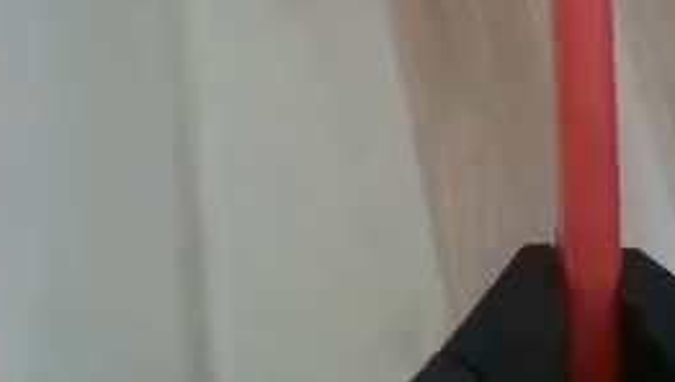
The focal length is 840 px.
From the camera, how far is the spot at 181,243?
17.2 cm.
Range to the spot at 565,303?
Estimated at 8.7 cm.
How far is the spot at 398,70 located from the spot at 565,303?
Close to 9.2 cm.
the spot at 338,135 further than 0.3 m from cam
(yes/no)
No.
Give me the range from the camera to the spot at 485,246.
Estimated at 15.5 cm.
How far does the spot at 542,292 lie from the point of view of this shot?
8.8 cm from the camera.
